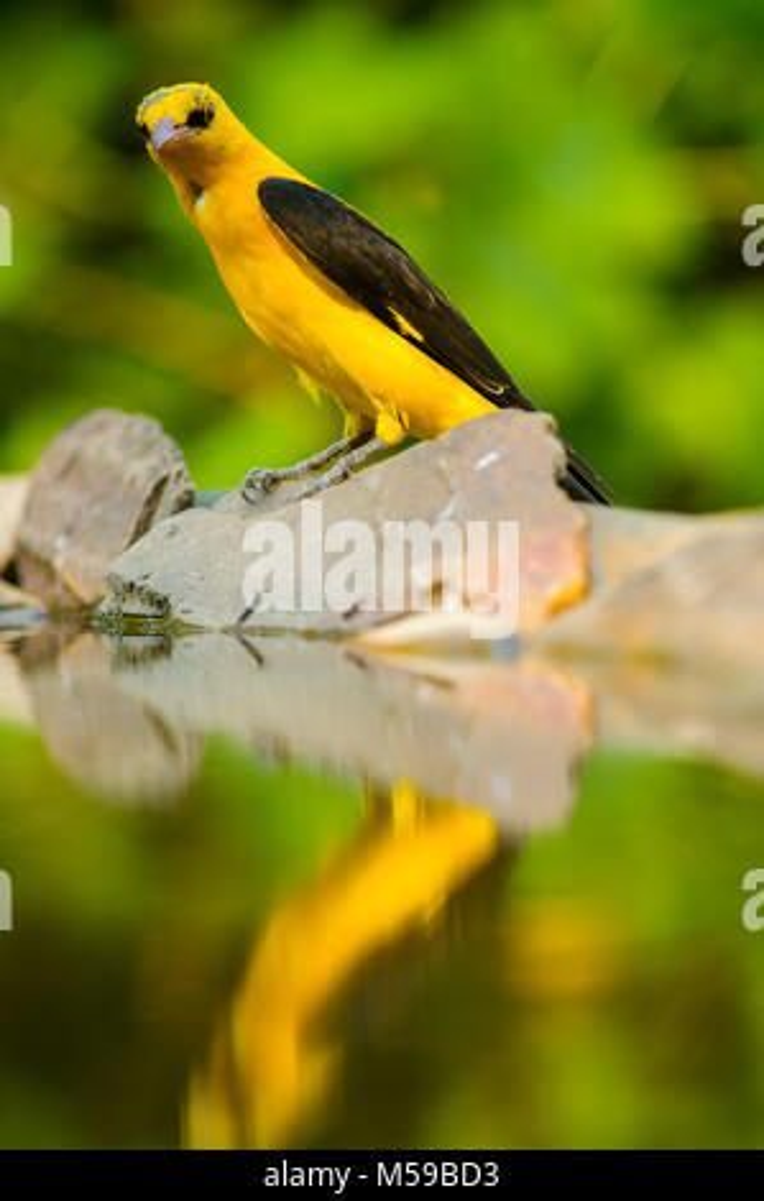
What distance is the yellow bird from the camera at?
78.1 centimetres
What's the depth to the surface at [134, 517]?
82.8 centimetres
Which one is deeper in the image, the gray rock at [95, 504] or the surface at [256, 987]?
the gray rock at [95, 504]
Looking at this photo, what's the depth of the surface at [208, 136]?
78.8 centimetres
